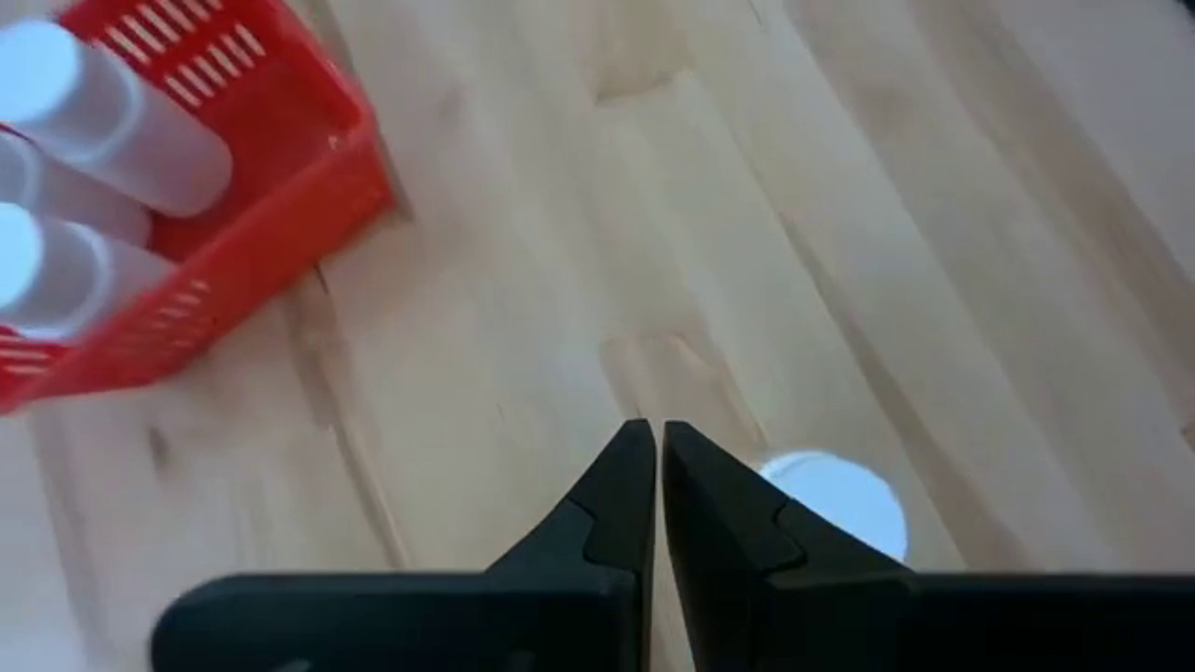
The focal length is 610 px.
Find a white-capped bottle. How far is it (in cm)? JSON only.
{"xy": [77, 273], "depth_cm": 18.6}
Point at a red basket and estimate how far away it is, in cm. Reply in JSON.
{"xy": [226, 53], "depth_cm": 24.6}
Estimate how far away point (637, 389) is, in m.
0.23
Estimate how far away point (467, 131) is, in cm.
26.0
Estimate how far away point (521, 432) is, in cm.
23.3
